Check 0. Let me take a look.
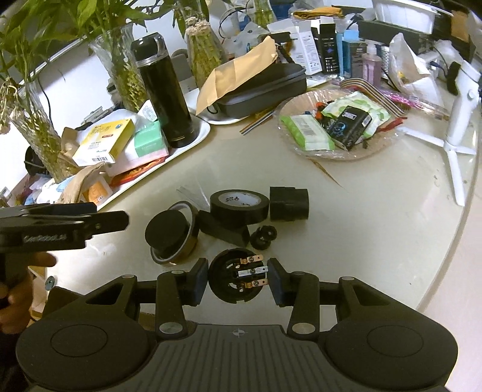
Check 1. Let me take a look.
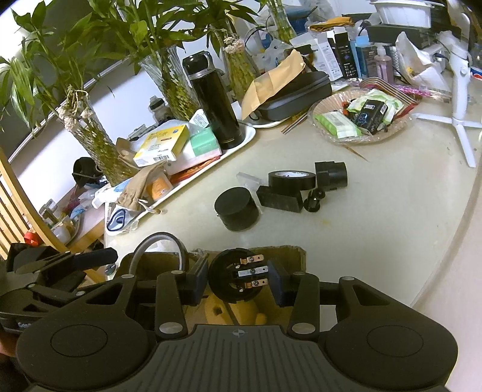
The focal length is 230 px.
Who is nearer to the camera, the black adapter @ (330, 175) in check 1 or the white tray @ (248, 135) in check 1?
black adapter

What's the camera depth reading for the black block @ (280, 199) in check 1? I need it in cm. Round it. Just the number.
32

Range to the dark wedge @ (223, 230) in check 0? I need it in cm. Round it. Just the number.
26

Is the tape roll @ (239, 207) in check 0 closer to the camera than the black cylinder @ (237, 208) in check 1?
yes

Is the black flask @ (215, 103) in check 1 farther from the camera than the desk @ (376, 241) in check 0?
yes

